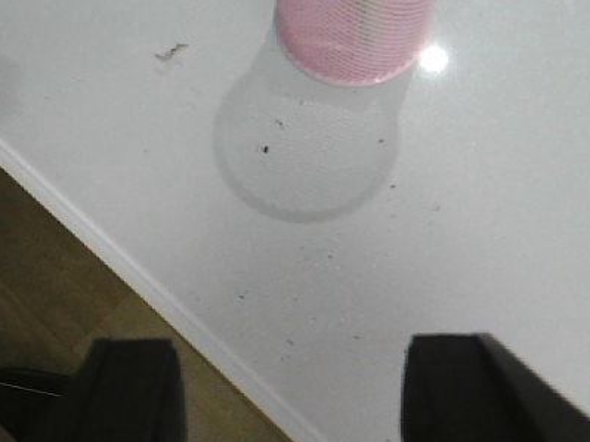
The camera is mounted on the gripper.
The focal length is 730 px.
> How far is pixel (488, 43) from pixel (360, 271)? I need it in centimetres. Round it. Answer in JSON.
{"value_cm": 14}
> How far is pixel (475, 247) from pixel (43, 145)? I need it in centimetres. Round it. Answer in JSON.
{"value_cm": 22}
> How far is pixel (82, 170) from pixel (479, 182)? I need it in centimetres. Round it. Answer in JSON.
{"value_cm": 19}
